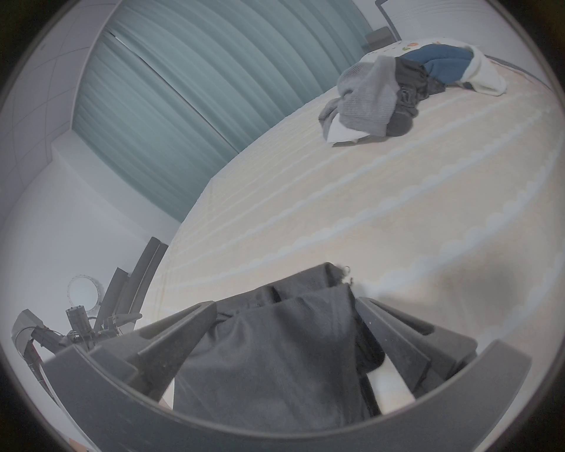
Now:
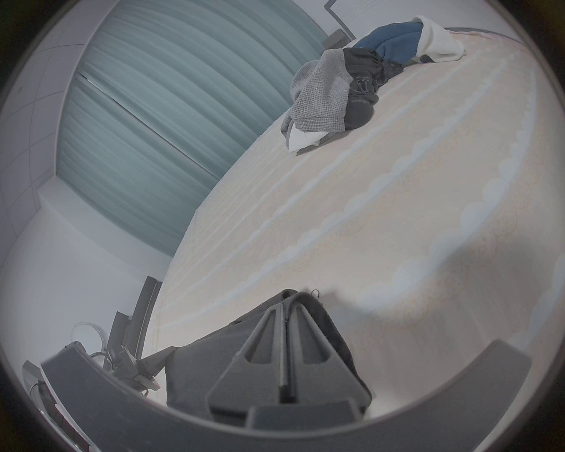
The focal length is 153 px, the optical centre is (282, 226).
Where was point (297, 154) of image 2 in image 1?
[334, 145]
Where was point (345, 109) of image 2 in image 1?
[390, 118]
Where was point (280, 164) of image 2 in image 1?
[315, 152]
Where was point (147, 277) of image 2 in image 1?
[151, 238]
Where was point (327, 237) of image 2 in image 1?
[360, 226]
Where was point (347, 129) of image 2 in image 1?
[386, 135]
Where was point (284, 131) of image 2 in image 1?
[321, 120]
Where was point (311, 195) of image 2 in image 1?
[348, 188]
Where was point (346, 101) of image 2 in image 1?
[392, 111]
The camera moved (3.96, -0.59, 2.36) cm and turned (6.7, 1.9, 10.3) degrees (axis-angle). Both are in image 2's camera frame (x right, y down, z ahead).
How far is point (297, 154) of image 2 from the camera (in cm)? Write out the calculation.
In image 1: (334, 145)
Lens distortion: too large to triangulate
Depth ≈ 28.5 cm
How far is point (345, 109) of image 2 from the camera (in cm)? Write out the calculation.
In image 1: (390, 118)
Lens distortion: too large to triangulate
Depth ≈ 17.4 cm
